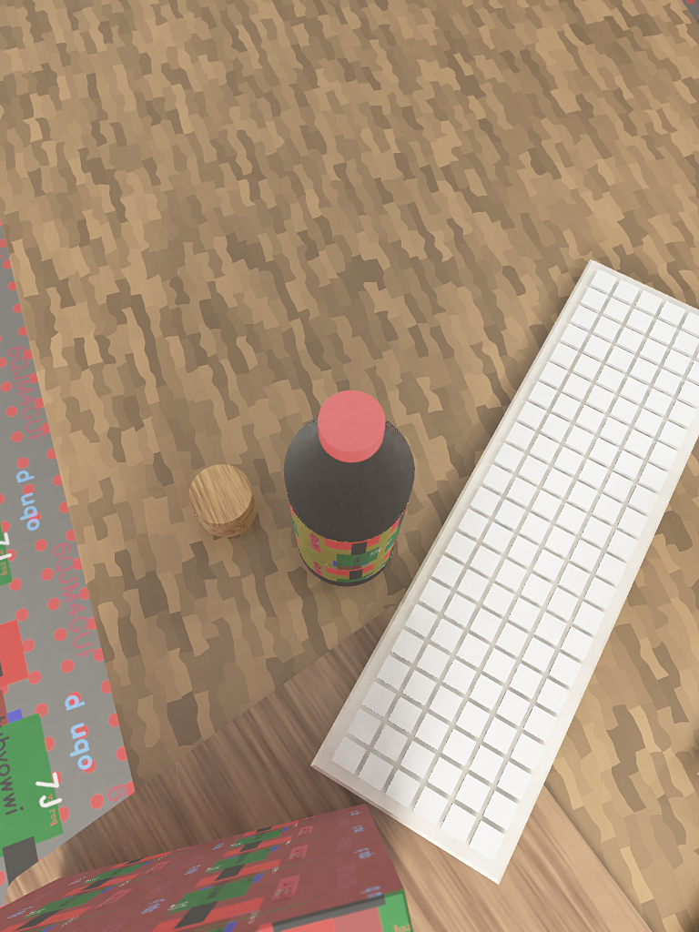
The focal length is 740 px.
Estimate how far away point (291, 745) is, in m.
0.471
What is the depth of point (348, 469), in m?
0.346
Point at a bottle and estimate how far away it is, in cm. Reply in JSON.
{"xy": [348, 489], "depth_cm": 35.5}
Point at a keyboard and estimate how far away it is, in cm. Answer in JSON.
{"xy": [526, 577], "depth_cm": 49.8}
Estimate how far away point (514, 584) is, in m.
0.493
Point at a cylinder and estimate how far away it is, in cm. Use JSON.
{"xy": [223, 500], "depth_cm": 49.3}
